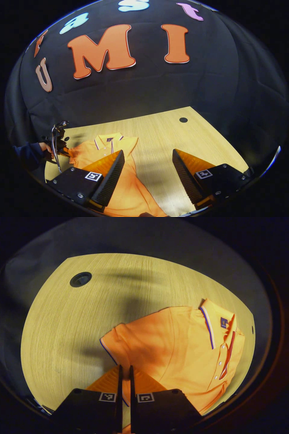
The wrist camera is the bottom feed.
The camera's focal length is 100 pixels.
Relative to the camera, is the spot at pixel <194, 299> farther off than the spot at pixel <73, 337>?
A: No
B: Yes
-> B
Relative to the camera, is the spot at pixel <107, 283> farther off than the sleeve located at <126, 343>?
A: Yes
B: No
-> A
How far is the spot at pixel <101, 336> from me, looking through this camera?
A: 9.8 inches
B: 3.3 inches
C: 5.7 inches
-> C
What is the distance between the sleeve located at <126, 343> and the spot at pixel <57, 307>, measured point to point?
A: 22.5 inches
B: 6.8 inches
C: 3.7 inches
D: 12.3 inches
-> B
